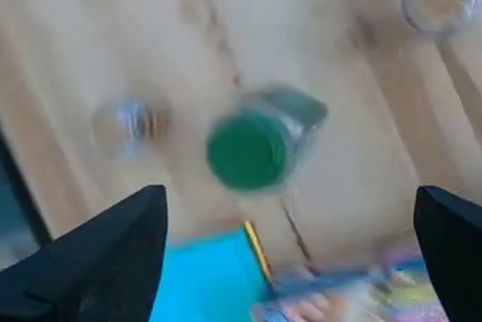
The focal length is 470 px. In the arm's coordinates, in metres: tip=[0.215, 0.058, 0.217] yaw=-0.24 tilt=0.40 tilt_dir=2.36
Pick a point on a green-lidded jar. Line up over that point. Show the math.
Green-lidded jar: pixel (258, 139)
Where the gripper would land: (379, 103)
Error right in the image ≈ -0.050 m
Error up in the image ≈ -0.009 m
Image right, in the arm's axes = (cos(yaw), sin(yaw)) = (cos(-0.24), sin(-0.24)) = (0.971, -0.238)
Image up, in the arm's axes = (-sin(yaw), cos(yaw)) = (0.238, 0.971)
Move = error right × image right + error up × image up = -0.050 × (0.971, -0.238) + (-0.009) × (0.238, 0.971) = (-0.051, 0.003) m
Goal = tip + move = (0.215, 0.058) + (-0.051, 0.003) = (0.164, 0.061) m
Distance to move = √((-0.051)² + 0.003²) = 0.051 m
Already lined up (within 0.02 m)? 0.051 ≥ 0.02, so no
